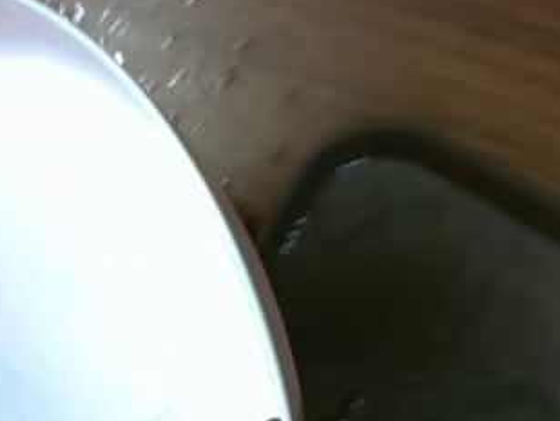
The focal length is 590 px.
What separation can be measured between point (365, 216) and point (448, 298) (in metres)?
0.051

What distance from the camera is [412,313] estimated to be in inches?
10.05

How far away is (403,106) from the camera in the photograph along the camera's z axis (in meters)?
0.261

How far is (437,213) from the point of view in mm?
255

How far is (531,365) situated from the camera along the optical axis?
246 mm

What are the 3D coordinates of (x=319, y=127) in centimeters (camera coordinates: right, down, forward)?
(1.8, -3.7, 26.7)

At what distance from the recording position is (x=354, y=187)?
0.857 ft

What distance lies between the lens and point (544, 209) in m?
0.248

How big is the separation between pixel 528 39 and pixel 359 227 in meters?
0.110

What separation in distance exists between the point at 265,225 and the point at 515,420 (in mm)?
138

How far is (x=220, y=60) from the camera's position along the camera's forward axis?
10.87 inches

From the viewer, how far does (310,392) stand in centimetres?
26.2

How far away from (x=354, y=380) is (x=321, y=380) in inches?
0.57

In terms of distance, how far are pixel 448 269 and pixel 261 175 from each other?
93 millimetres

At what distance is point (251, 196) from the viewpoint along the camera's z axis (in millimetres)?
271

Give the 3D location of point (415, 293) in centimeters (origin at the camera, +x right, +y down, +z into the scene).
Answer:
(6.0, 3.6, 25.5)

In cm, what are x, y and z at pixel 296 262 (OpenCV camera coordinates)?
(0.8, 2.3, 26.5)

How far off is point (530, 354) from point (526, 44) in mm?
134
